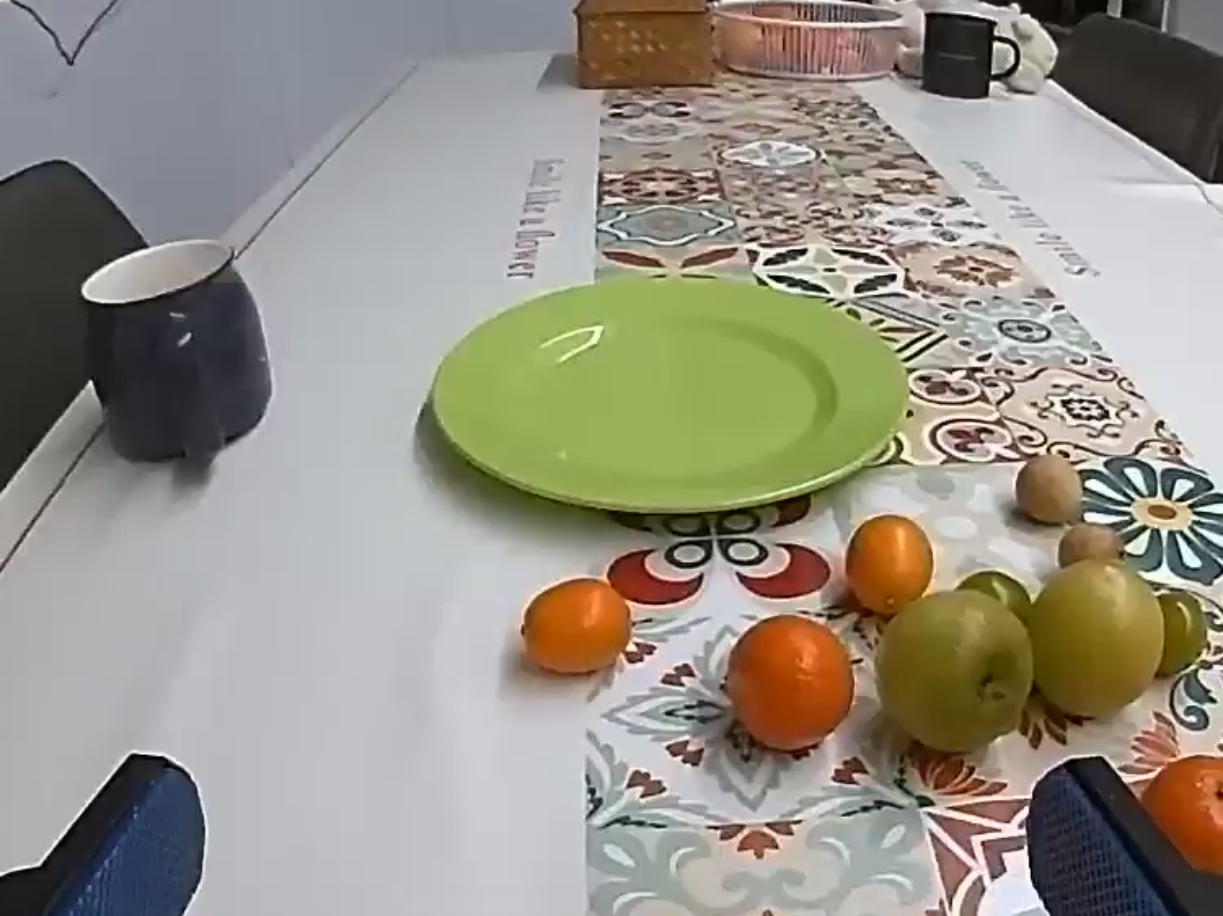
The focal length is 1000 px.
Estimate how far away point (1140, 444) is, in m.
0.439
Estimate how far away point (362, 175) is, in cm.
84.5
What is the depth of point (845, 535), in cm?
38.9
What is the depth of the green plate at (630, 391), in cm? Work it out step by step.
Real span ≈ 21.6 cm
Edges: (431, 396), (905, 396)
Apparent span = 905 − 431 = 474 px
Depth = focal length × real span ÷ apparent span = 1000 × 21.6 ÷ 474 = 45.6 cm
